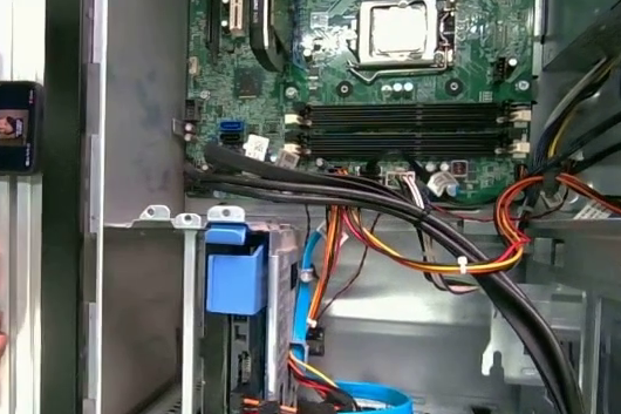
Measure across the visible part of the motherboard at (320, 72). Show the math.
Actual span ~ 24.5 cm
Edge pixels: (188, 69), (532, 77)
Span in pixels = sqrt((532 - 188)**2 + (77 - 69)**2) = 344 px
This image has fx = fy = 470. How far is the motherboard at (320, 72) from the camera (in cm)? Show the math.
Distance from the camera = focal length * actual span / span in pixels = 470 * 24.5 / 344 = 33.5 cm
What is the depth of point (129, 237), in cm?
28.7
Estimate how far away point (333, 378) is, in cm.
35.8
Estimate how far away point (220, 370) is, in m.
0.21
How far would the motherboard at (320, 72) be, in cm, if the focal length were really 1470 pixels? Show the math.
Distance from the camera = focal length * actual span / span in pixels = 1470 * 24.5 / 344 = 104.7 cm
